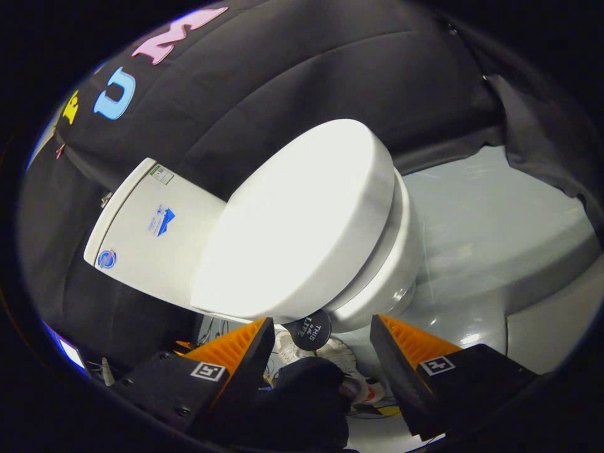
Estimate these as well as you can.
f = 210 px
Does the spot at pixel column 479, row 177 fall at a range of less than 70 centimeters from the camera? -> Yes
What's the depth to the spot at pixel column 413, row 166 (centimeters)? -> Approximately 56.2 centimeters
Let me know the depth of the spot at pixel column 324, row 92. [centimeters] -> Approximately 46.2 centimeters
Work out how far the spot at pixel column 153, row 182 is from the camera's viewpoint. [centimeters] -> Approximately 43.7 centimeters
Which is closer to the camera if you compare the spot at pixel column 475, row 331 and the spot at pixel column 257, row 143? -> The spot at pixel column 475, row 331
Length of the straight line joining the spot at pixel column 153, row 182 and the spot at pixel column 479, row 177 (centimeters)? -> Approximately 83.5 centimeters
What distance is the spot at pixel column 226, row 146 from the camera at (centimeters)? -> Approximately 65.8 centimeters
